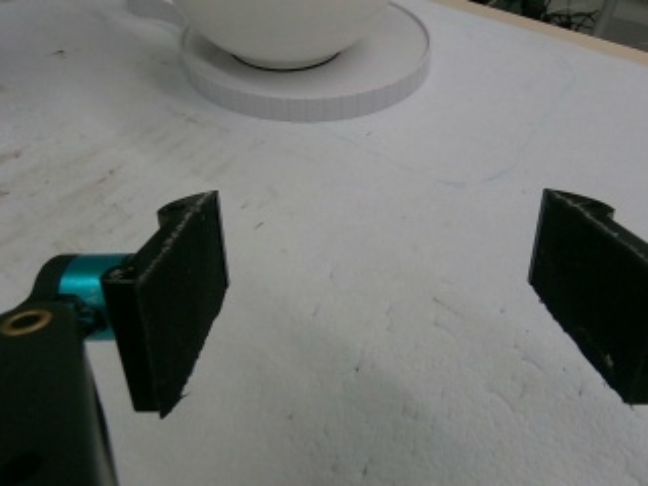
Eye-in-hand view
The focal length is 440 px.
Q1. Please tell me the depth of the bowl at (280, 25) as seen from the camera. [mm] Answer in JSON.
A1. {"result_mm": 222}

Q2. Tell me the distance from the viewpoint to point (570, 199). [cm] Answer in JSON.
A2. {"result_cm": 9.6}

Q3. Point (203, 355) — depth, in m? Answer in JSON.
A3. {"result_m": 0.155}

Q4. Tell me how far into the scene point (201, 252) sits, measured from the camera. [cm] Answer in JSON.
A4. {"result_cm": 9.9}

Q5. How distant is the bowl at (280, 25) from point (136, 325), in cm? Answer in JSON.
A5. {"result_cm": 19.3}

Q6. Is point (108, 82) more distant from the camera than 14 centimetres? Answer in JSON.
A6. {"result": true}

